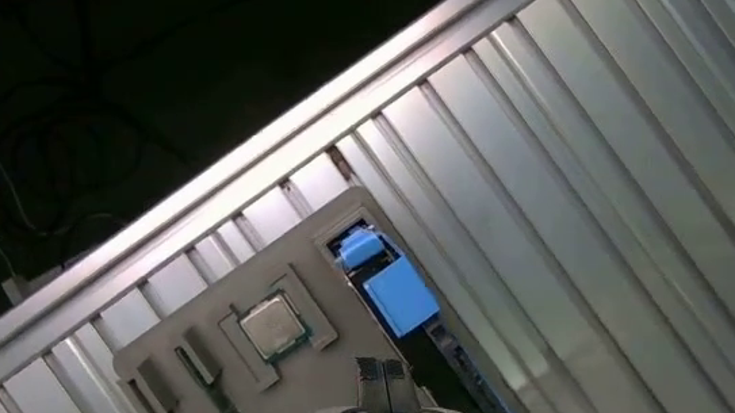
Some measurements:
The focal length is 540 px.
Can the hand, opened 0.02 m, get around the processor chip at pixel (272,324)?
No.
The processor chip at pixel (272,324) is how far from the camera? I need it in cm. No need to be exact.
Its depth is about 35 cm.
